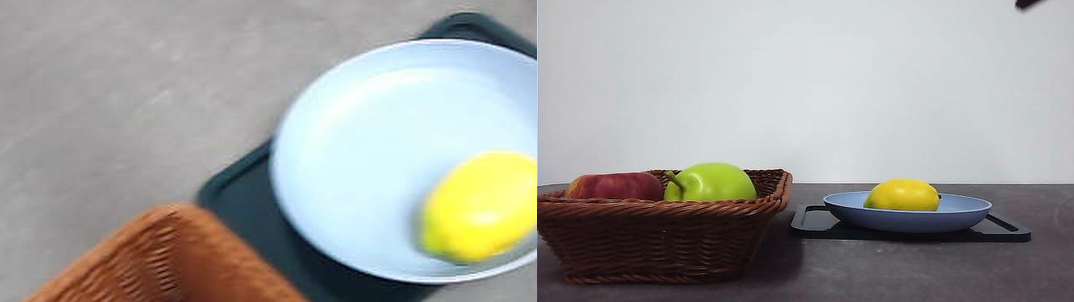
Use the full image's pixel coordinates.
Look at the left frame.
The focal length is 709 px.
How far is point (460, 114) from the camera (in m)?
0.502
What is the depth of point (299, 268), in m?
0.465
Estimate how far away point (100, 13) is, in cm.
65.1
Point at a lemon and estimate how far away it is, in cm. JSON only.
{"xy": [487, 207], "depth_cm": 40.7}
